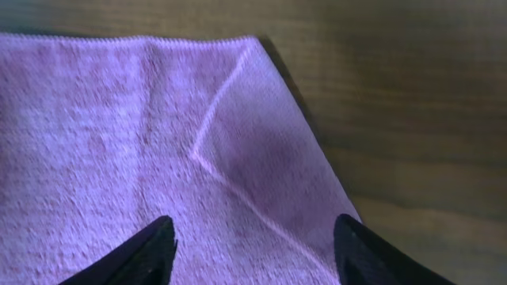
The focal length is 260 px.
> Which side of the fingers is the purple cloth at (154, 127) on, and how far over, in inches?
left: 2.3
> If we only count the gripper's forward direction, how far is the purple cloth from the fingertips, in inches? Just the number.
2.7
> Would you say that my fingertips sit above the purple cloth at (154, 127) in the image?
no
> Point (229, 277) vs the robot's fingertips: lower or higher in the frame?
lower
